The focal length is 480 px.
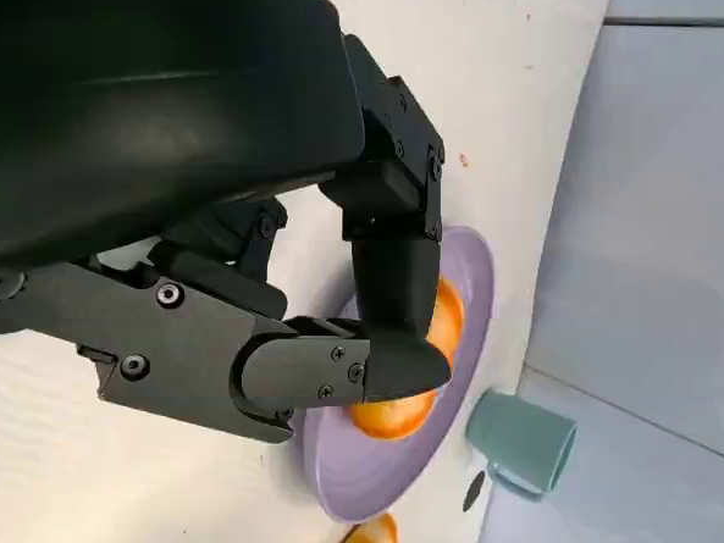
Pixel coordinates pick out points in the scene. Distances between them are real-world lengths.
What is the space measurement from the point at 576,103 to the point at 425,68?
0.306 meters

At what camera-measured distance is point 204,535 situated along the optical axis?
8.77 inches

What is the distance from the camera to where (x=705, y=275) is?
0.455 m

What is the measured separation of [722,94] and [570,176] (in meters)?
0.145

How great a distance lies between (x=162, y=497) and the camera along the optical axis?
7.67 inches

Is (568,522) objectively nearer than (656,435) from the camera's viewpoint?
No

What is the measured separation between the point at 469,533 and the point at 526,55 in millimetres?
661

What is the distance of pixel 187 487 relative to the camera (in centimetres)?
20.4

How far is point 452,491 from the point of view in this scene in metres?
0.554

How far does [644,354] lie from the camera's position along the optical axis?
1.681 ft

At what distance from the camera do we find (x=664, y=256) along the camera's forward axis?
0.472 m

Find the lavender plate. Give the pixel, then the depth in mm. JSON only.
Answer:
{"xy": [377, 487], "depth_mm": 331}

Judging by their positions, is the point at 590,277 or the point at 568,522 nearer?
the point at 590,277

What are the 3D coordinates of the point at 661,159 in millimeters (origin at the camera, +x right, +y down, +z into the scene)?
(286, -108, 452)

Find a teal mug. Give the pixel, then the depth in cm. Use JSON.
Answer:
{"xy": [524, 445], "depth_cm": 47.2}

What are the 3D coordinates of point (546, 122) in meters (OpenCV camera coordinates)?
(0.165, -0.134, 0.430)

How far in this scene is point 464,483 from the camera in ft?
1.926

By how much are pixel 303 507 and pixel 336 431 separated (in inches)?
2.04

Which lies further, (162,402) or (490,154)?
(490,154)
